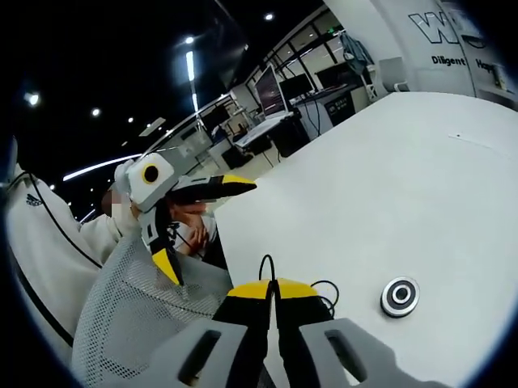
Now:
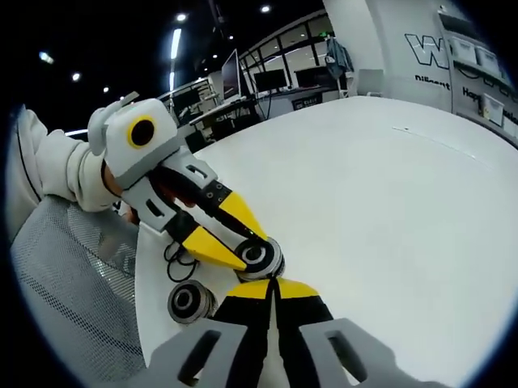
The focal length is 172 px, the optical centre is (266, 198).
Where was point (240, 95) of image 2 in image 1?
[287, 111]
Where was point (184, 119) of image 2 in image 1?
[216, 137]
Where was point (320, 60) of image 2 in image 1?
[337, 57]
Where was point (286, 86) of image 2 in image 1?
[312, 89]
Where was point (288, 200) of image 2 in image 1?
[397, 236]
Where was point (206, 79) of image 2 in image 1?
[229, 95]
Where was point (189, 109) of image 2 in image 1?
[221, 127]
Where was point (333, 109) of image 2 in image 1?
[382, 116]
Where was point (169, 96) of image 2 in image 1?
[196, 117]
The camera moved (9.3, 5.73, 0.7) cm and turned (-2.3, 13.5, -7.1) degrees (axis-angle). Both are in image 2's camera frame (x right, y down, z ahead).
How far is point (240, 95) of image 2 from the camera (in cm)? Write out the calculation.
Same point in image 1: (287, 111)
Lens distortion: too large to triangulate
Estimated depth ≈ 63.3 cm
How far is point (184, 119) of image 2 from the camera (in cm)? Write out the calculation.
Same point in image 1: (216, 137)
Lens distortion: too large to triangulate
Estimated depth ≈ 325.0 cm
